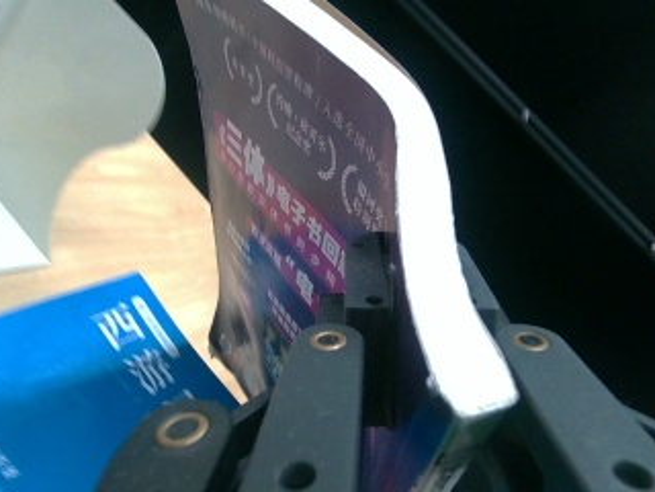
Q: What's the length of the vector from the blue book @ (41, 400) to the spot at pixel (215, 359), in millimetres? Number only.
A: 179
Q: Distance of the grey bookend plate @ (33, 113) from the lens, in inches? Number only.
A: 12.7
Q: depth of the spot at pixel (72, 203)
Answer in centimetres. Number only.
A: 40.1
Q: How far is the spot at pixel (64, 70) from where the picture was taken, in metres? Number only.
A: 0.311
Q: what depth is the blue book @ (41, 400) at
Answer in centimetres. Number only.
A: 21.6
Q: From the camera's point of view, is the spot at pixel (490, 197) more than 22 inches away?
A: Yes.
